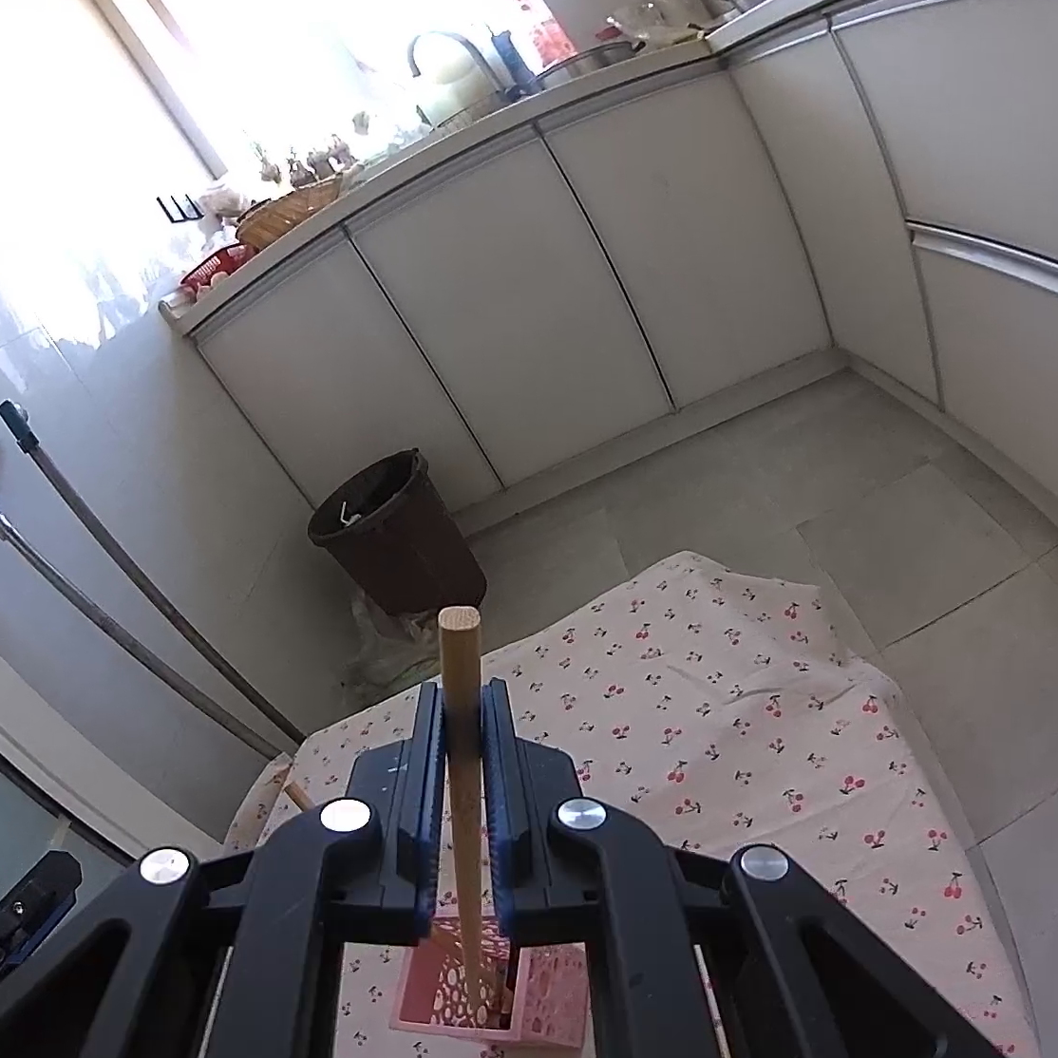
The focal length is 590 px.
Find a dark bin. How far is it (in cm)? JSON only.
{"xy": [404, 550], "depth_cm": 101.6}
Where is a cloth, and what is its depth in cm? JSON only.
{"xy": [704, 700], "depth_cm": 41.0}
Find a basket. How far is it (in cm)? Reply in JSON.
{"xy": [272, 219], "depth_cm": 101.7}
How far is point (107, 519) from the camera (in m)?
0.735
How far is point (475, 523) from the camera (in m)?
1.310
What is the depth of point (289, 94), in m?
1.262
